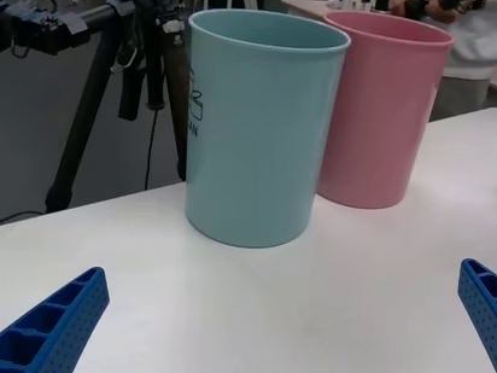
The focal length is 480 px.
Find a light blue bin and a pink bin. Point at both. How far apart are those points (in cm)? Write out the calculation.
Light blue bin: at (259, 108), depth ≈ 39.7 cm
Pink bin: at (389, 86), depth ≈ 50.2 cm
Offset in the image plane ≈ 13.4 cm
Depth offset = 50.2 - 39.7 = 10.5 cm
Straight-line distance = sqrt(offset in the image plane^2 + depth offset^2) = sqrt(13.4^2 + 10.5^2) = 17.0 cm
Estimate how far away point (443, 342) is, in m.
0.40
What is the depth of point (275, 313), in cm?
40.0
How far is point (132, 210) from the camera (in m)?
0.50
